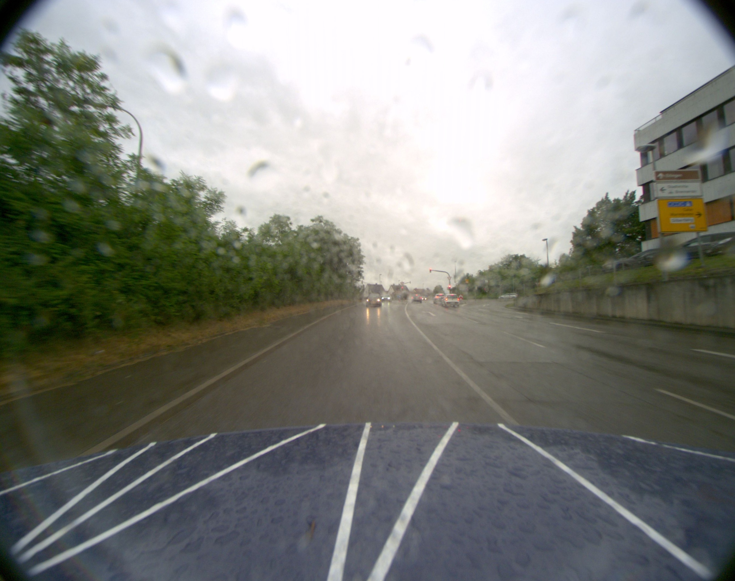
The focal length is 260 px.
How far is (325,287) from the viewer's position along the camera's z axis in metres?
29.2

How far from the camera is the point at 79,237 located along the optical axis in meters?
5.41

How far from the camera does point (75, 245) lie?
5.53 m

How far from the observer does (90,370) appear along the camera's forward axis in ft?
15.6

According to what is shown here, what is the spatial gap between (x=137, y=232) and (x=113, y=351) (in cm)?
513

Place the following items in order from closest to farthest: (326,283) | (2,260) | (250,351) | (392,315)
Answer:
(2,260), (250,351), (392,315), (326,283)

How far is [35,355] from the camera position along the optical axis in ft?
14.9

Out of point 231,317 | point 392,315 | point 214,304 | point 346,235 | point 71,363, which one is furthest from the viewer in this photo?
point 346,235

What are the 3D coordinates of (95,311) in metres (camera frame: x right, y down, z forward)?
(-5.81, 0.38, 5.50)

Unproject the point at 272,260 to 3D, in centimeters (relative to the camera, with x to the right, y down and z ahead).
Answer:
(-611, -212, 1632)

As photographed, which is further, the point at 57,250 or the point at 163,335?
the point at 163,335

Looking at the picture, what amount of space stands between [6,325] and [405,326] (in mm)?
11038

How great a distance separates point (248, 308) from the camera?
1212cm

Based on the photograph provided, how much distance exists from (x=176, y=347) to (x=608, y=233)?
3556cm

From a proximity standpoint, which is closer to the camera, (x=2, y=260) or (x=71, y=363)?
(x=2, y=260)

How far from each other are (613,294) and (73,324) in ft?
65.8

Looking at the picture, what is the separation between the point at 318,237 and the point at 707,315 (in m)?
27.6

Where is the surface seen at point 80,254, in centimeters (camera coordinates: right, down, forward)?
(-601, -81, 537)

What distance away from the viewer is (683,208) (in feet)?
36.0

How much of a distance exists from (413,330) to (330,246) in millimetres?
24661

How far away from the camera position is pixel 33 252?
4.64 m

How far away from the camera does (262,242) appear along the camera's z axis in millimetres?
15346

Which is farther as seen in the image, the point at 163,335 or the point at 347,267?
the point at 347,267
